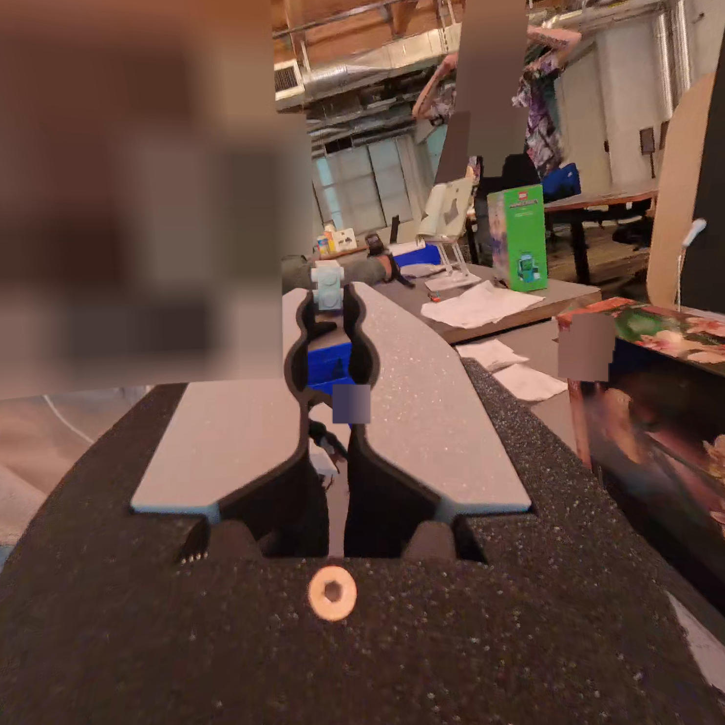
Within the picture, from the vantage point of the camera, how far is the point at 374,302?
4.50 inches

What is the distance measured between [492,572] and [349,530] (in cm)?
44.0

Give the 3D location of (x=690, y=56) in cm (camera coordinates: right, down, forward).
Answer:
(354.4, -335.5, 419.4)

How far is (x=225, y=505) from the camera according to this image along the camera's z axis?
0.065m

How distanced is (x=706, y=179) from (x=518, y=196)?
0.641 metres

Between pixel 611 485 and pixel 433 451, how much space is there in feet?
1.340

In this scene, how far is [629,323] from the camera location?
1.095 ft

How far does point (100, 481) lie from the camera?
0.066 metres

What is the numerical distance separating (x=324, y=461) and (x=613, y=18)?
6310mm

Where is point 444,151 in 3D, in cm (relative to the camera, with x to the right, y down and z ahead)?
(28.4, -75.1, 133.2)

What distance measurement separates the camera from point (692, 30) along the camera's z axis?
13.516 feet

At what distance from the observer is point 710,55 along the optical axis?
4049mm

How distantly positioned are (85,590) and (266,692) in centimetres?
2.9

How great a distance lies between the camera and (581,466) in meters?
0.075

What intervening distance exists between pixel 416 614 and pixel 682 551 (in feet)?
1.253

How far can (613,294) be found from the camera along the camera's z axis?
9.130ft

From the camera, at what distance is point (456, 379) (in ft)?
0.296

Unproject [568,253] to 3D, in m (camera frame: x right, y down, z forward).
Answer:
(2.256, -1.242, 4.402)
